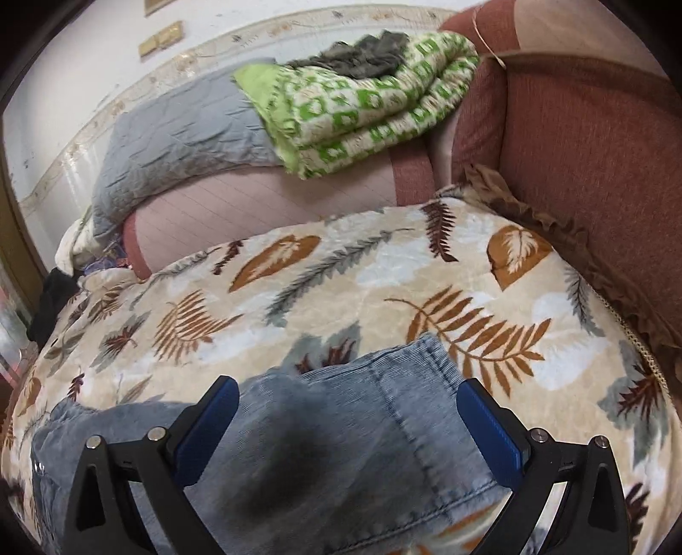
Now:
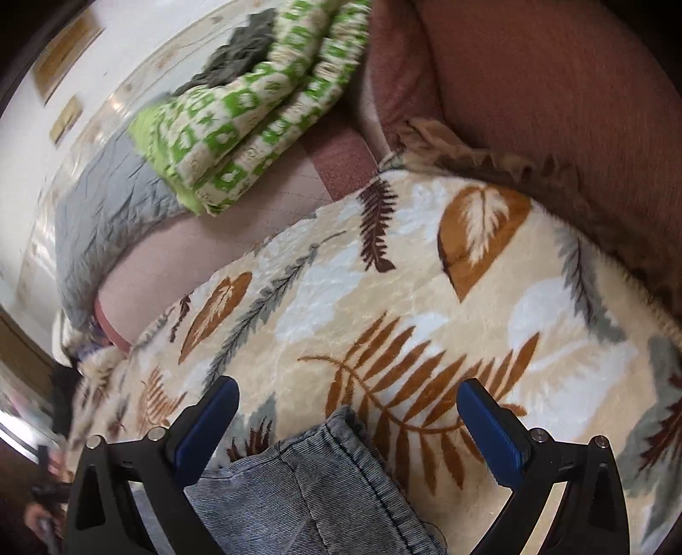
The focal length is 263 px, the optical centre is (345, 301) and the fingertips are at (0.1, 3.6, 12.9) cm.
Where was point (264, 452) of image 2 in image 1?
[350, 362]
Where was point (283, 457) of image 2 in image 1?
[373, 365]
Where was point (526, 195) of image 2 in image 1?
[549, 242]
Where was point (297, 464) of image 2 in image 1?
[384, 373]
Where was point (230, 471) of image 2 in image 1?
[306, 379]
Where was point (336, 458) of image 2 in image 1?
[423, 366]
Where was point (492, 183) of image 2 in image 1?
[526, 228]
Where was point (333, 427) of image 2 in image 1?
[427, 340]
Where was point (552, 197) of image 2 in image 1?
[566, 248]
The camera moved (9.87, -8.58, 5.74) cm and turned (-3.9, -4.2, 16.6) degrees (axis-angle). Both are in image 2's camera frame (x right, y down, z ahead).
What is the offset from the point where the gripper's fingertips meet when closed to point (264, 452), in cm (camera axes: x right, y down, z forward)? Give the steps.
Match in image 1: (350, 362)
Lens distortion: too large to triangulate
Depth by eye ≈ 17.5 cm
Right of the camera ≈ -6.4 cm
Down from the camera ≈ 11.9 cm
From the fingertips = (right, down, depth) − fingertips = (-6.4, 11.9, 17.5) − (0.1, 3.6, 12.9) = (-6.5, 8.3, 4.6) cm
Is that point where the fingertips would close? no
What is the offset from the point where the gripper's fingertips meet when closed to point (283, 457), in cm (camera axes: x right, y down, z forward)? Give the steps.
Match in image 1: (373, 365)
Lens distortion: too large to triangulate
Depth by eye ≈ 16.6 cm
Right of the camera ≈ -4.6 cm
Down from the camera ≈ 11.5 cm
From the fingertips = (right, down, depth) − fingertips = (-4.6, 11.5, 16.6) − (0.1, 3.6, 12.9) = (-4.7, 7.9, 3.7) cm
Is that point where the fingertips would close? no
